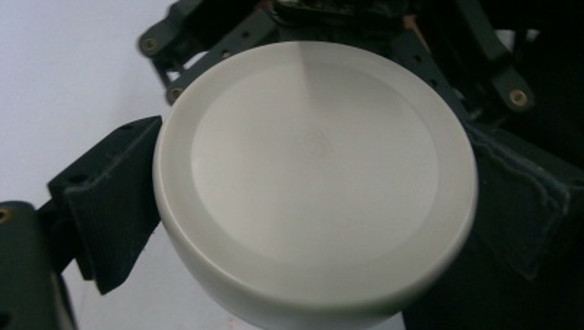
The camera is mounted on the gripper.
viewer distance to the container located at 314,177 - 7.3 cm
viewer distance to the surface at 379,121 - 8.0 cm
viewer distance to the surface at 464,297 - 19.4 cm
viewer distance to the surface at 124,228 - 7.2 cm
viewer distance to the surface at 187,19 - 13.0 cm
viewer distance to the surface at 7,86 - 28.8 cm
